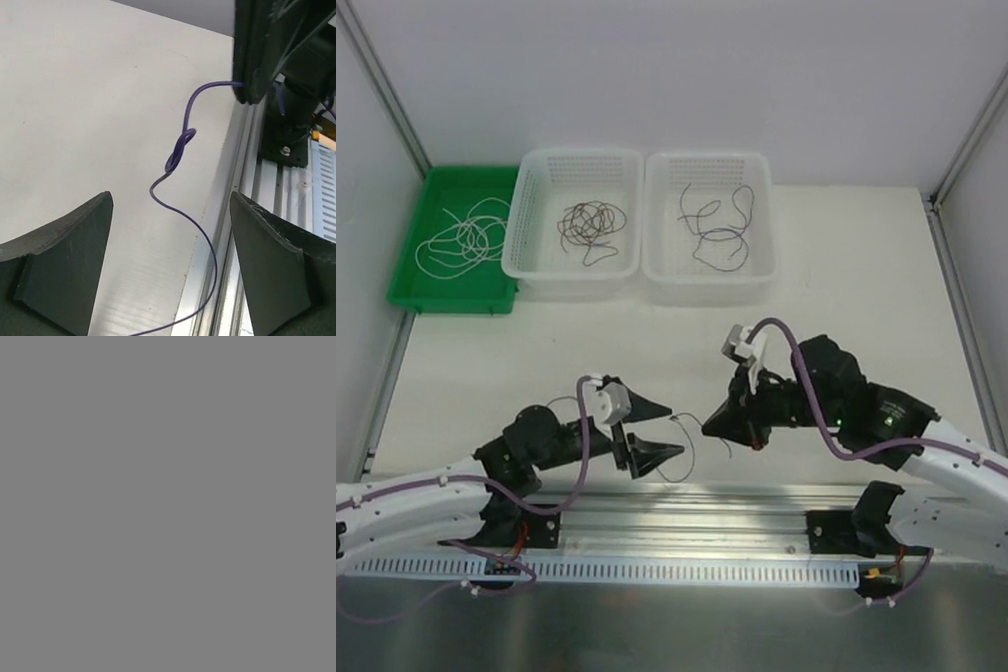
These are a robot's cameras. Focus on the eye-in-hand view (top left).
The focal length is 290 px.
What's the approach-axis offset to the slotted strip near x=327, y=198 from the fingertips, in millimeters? 121 millimeters
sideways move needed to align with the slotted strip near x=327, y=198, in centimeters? 20.4 centimeters to the right
